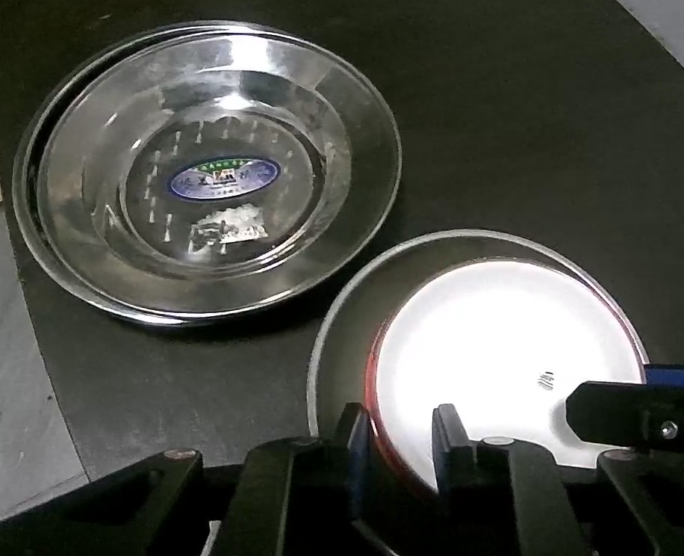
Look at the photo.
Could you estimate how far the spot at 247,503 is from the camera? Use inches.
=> Approximately 3.0 in
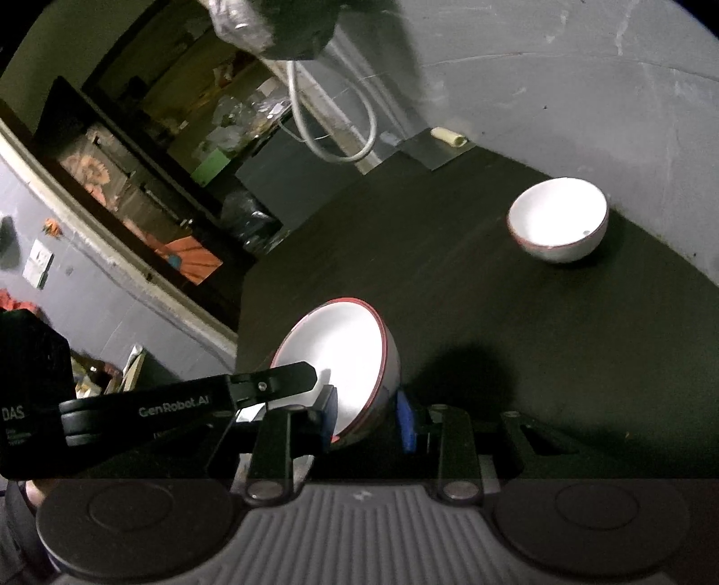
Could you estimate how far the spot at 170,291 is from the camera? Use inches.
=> Approximately 36.8 in
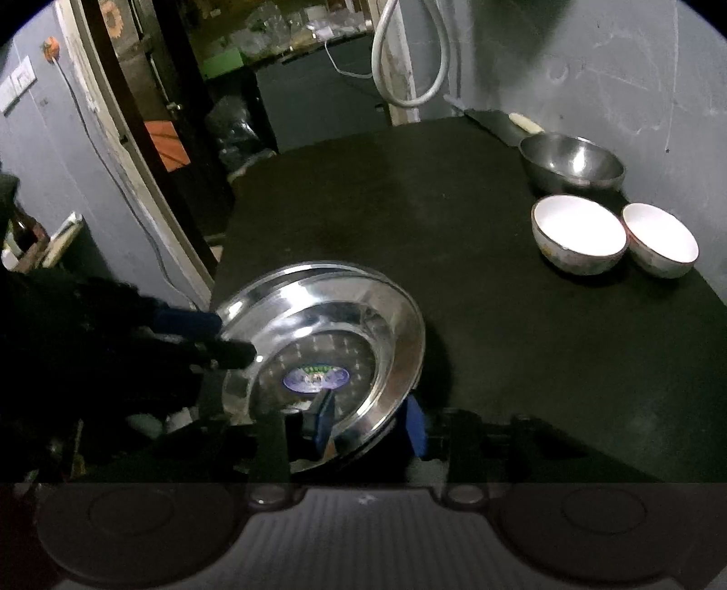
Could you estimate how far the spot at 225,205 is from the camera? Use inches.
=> Approximately 60.3 in
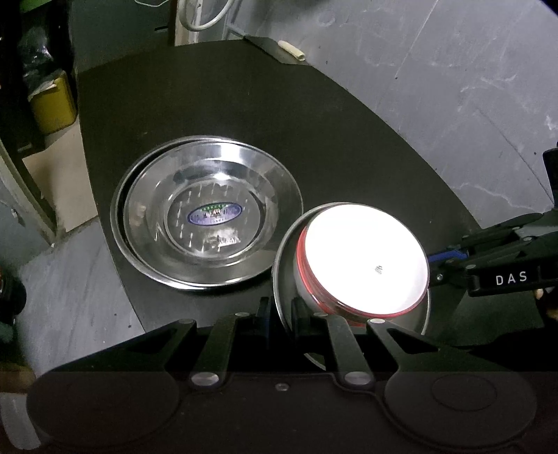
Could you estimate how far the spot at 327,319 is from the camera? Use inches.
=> Approximately 3.8 in
